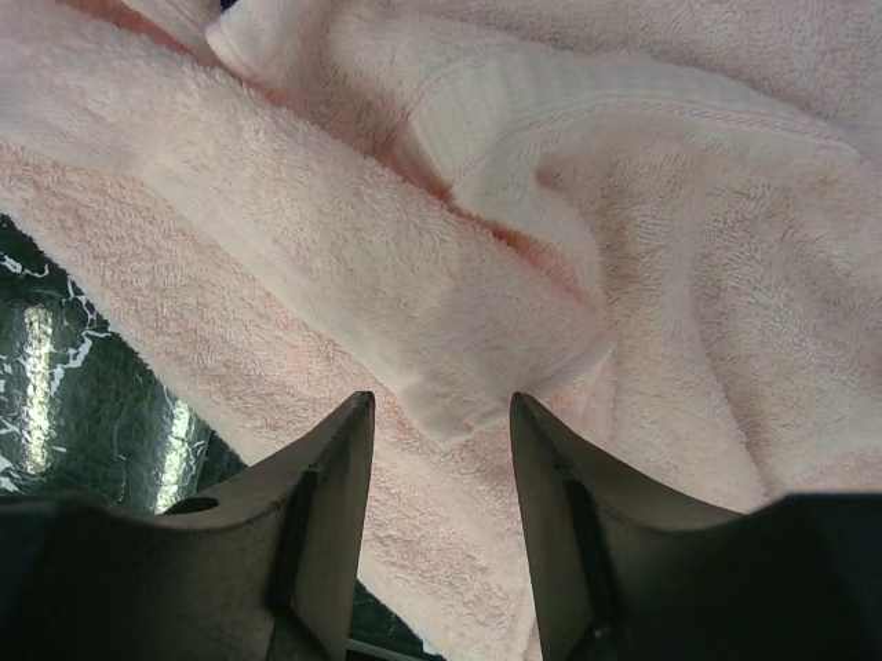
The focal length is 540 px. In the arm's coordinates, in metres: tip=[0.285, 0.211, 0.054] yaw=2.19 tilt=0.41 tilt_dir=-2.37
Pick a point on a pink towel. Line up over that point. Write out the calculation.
Pink towel: pixel (443, 214)
Going straight down, the gripper lands at: (443, 379)
Error right in the image: about 0.001 m
Error up in the image: about 0.050 m
Image right, in the arm's axes = (cos(yaw), sin(yaw)) = (cos(2.19), sin(2.19)) = (-0.580, 0.814)
Image up, in the arm's axes = (-sin(yaw), cos(yaw)) = (-0.814, -0.580)
Move = error right * image right + error up * image up = 0.001 * (-0.580, 0.814) + 0.050 * (-0.814, -0.580) = (-0.041, -0.028) m
Target = tip + move = (0.285, 0.211) + (-0.041, -0.028) = (0.244, 0.183) m
Distance to move = sqrt((-0.041)^2 + (-0.028)^2) = 0.050 m
Lined up to begin with (within 0.02 m)? 0.050 >= 0.02, so no
